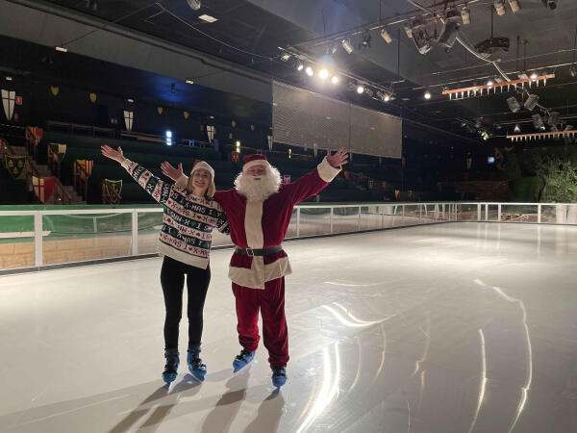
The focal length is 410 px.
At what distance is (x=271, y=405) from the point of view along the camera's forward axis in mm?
1749

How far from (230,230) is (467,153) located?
1045 inches

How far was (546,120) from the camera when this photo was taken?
13.3 m

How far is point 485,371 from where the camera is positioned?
2.09m

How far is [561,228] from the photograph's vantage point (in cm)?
1196

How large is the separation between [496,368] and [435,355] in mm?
311

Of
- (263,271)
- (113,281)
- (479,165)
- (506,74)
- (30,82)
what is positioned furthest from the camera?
(479,165)

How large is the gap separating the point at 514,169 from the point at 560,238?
43.8 ft

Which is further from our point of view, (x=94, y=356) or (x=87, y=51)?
(x=87, y=51)

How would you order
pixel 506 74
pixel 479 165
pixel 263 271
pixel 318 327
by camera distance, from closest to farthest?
pixel 263 271
pixel 318 327
pixel 506 74
pixel 479 165

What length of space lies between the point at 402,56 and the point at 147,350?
8.93 meters

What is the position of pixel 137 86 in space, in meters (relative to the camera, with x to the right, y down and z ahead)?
(-4.29, -3.71, 11.76)

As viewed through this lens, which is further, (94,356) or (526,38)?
(526,38)

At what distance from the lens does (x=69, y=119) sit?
1323 cm

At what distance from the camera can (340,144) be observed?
1048 centimetres

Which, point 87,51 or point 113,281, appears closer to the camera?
point 113,281

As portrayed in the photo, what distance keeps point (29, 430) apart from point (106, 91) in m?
14.0

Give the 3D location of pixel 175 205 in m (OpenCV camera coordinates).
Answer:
(-0.55, -0.05, 2.00)

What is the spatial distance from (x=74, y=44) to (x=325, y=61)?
189 inches

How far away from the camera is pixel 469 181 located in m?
25.0

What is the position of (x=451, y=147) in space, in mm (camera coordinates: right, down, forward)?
(9778, -4125, 24766)

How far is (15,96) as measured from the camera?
11883 mm

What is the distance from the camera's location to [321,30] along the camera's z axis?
278 inches
